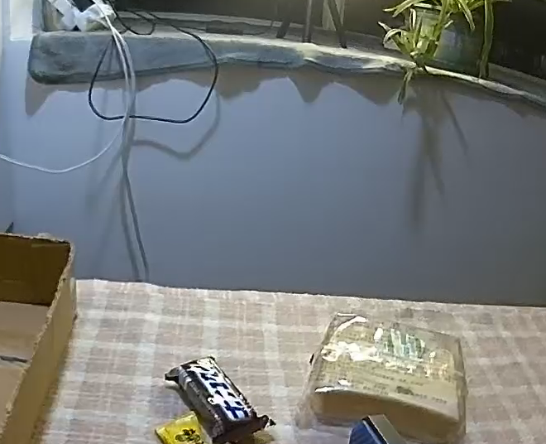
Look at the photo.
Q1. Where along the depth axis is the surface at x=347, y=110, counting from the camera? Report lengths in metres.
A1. About 0.814 m.

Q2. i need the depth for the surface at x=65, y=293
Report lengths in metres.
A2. About 0.333 m.

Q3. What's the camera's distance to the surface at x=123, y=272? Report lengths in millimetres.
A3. About 871 mm.

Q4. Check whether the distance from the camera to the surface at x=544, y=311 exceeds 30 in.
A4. No.

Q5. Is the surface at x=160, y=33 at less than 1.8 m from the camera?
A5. Yes.

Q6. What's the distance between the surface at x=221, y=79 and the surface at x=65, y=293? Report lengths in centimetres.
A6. About 51.8 cm.

